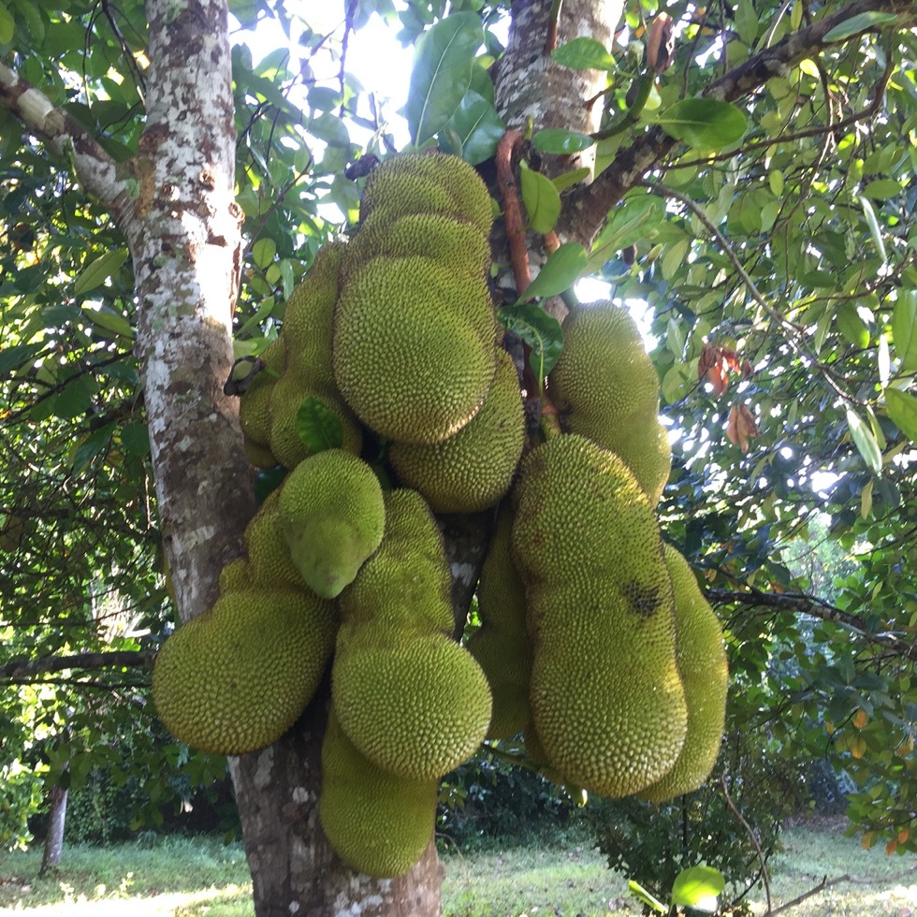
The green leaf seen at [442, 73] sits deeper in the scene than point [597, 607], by 25 cm.
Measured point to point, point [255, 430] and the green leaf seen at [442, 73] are 55 cm apart.
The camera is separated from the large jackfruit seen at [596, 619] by 132 cm.
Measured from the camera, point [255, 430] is 146 cm away.
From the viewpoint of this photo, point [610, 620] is 132 cm away.
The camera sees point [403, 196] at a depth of 151 cm.
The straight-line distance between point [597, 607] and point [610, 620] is 2 cm.
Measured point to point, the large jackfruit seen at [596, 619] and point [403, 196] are 59 cm apart.
